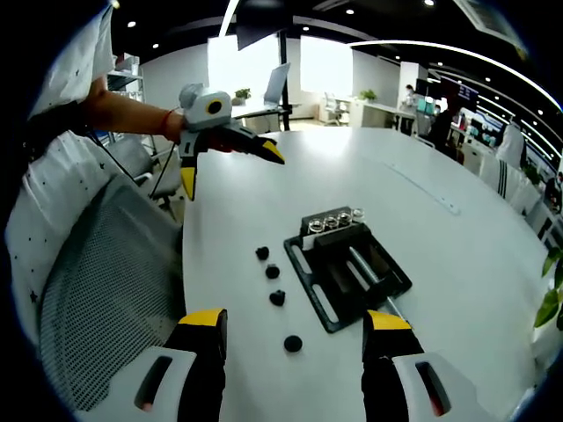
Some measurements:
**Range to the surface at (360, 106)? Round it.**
The surface at (360, 106) appears at a camera distance of 3.24 metres.

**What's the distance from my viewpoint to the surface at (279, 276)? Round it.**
The surface at (279, 276) sits 0.24 metres from the camera.

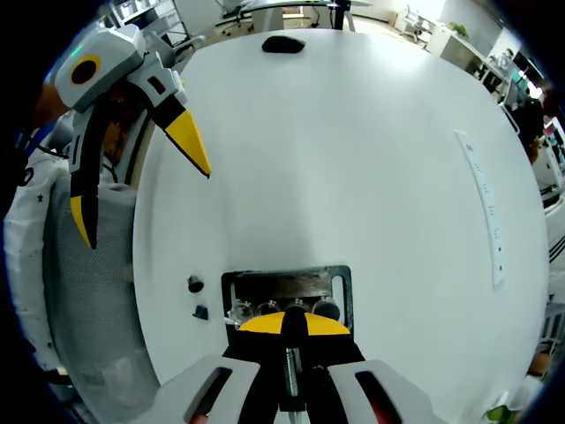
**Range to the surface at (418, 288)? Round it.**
The surface at (418, 288) appears at a camera distance of 0.18 metres.

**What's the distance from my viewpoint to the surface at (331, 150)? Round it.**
The surface at (331, 150) sits 0.22 metres from the camera.

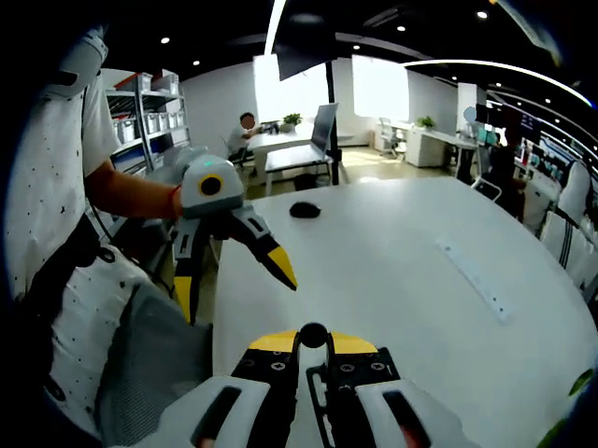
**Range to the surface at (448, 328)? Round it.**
The surface at (448, 328) appears at a camera distance of 0.29 metres.

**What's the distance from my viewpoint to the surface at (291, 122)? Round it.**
The surface at (291, 122) sits 2.88 metres from the camera.

